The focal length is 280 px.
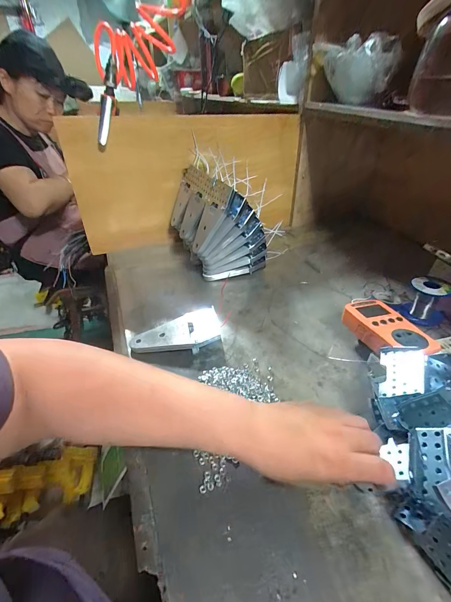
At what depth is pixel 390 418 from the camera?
1.009ft

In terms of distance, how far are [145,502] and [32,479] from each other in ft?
2.956

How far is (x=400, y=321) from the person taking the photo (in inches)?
15.72

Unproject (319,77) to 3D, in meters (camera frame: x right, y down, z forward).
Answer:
(0.204, -0.482, 0.610)

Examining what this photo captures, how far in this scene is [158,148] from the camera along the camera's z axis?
565 mm

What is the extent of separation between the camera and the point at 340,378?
0.400 meters

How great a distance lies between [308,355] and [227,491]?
22.2cm

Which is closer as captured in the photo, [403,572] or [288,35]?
[403,572]

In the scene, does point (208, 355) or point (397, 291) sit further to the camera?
point (397, 291)

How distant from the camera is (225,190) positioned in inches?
19.49

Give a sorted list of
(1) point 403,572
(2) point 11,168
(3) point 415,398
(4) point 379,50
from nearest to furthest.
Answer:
(1) point 403,572, (3) point 415,398, (4) point 379,50, (2) point 11,168

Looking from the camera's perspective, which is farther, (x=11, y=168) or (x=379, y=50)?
(x=11, y=168)

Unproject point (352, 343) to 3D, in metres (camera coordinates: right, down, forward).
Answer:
(0.205, 0.069, 0.456)

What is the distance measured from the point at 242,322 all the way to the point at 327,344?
0.141 m

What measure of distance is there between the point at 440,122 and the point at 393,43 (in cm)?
19.7

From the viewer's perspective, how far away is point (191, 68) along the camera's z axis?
129.2 centimetres

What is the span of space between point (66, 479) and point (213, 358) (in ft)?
3.106

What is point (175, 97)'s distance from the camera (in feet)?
5.238

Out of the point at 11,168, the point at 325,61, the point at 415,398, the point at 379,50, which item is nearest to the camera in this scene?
the point at 415,398

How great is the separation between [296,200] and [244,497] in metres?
0.715

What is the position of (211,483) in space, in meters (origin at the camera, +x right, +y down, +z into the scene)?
(-0.014, 0.186, 0.289)

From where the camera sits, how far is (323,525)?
0.867 ft

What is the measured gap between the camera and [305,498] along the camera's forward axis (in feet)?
0.920
